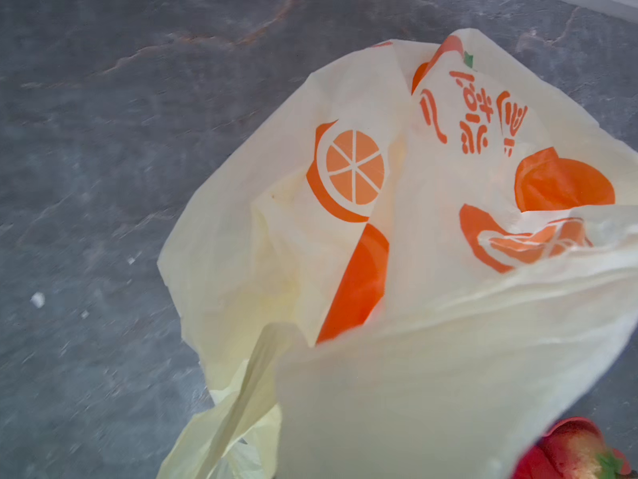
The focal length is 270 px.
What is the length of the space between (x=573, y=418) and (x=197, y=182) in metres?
0.435

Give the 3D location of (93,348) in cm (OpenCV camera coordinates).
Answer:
(-18.9, 8.5, 23.9)

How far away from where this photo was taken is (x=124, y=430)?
0.249m

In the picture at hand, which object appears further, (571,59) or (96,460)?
(571,59)

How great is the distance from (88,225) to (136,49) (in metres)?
0.141

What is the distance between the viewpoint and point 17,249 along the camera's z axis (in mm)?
223

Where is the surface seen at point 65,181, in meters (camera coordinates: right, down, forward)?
(-0.203, -0.044, 0.224)

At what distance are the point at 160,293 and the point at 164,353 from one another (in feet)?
0.164

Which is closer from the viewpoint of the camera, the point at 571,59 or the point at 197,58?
the point at 197,58

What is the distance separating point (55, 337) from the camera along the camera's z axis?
0.766 ft

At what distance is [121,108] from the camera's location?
22.6cm

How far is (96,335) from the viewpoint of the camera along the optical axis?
0.782 feet

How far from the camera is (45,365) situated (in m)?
0.234

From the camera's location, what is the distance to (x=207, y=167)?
241 millimetres

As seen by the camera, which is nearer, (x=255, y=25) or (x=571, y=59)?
(x=255, y=25)

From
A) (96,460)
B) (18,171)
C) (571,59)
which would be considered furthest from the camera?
(571,59)

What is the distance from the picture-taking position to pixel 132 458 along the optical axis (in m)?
0.253

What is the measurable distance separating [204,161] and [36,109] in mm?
125

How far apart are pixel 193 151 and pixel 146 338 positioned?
0.518 ft

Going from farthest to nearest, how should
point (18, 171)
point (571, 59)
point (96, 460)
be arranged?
point (571, 59) > point (96, 460) > point (18, 171)

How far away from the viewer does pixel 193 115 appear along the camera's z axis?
236 millimetres

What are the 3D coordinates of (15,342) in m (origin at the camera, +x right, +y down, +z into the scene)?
(-0.240, 0.076, 0.229)

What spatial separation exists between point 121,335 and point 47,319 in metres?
0.054
